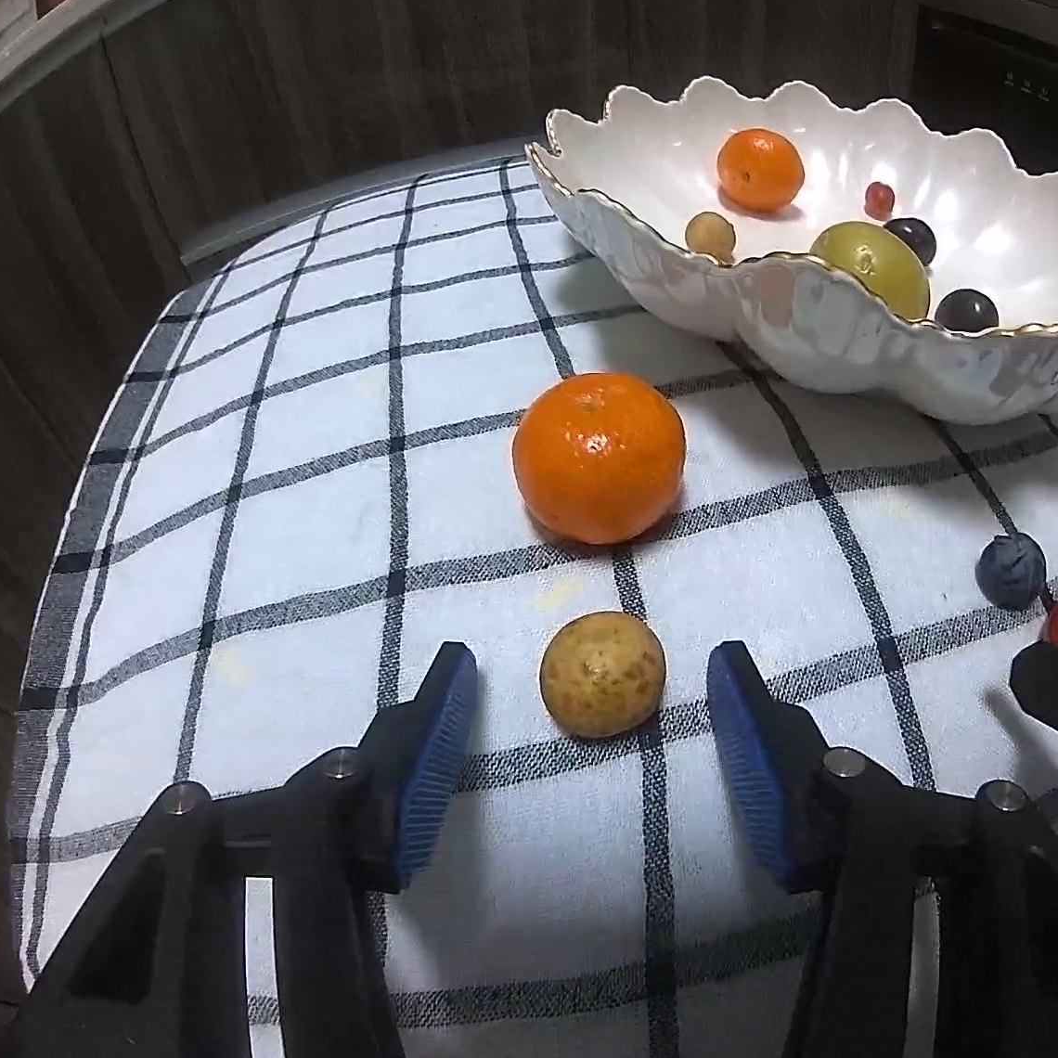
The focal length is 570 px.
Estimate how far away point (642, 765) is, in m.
0.11
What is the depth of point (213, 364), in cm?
21.9
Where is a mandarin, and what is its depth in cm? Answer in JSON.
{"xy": [598, 459], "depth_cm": 13.0}
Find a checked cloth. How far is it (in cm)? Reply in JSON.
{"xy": [273, 529], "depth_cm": 15.8}
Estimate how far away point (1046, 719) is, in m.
0.09
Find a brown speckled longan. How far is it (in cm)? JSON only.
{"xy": [602, 675], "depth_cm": 10.6}
